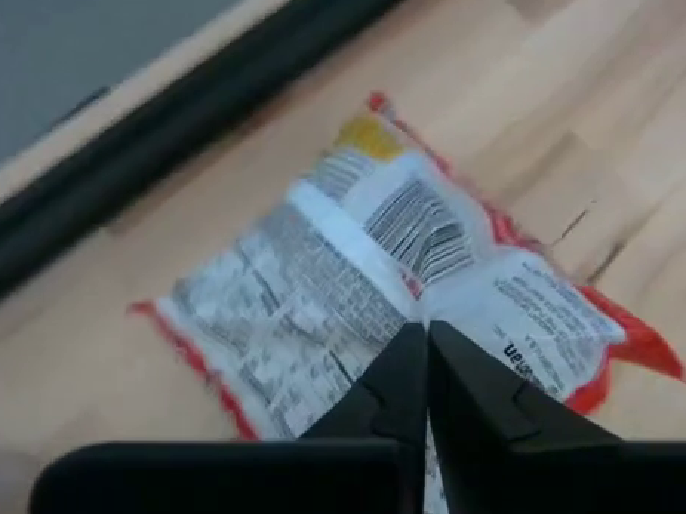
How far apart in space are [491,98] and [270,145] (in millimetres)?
98

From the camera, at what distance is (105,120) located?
18.7 centimetres

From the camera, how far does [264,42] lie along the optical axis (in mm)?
197

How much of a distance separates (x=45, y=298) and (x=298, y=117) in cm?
11.9

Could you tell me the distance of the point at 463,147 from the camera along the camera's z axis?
20.2 cm

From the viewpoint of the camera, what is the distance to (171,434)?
177mm

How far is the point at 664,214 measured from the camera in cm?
19.5

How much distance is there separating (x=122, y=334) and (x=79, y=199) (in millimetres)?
51

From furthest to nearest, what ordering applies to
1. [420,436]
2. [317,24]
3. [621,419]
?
[317,24], [621,419], [420,436]

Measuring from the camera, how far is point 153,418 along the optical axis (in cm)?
17.8

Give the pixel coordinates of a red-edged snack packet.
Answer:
[399, 271]

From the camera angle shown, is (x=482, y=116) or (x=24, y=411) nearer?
(x=24, y=411)

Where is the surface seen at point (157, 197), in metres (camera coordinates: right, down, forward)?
(-0.073, -0.023, 0.197)

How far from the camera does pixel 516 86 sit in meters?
0.21

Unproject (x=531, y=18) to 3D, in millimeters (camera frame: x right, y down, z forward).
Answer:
(88, -112, 217)

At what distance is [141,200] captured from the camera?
0.20 meters

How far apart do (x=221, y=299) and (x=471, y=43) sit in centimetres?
15.7

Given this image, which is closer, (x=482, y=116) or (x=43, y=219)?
(x=43, y=219)
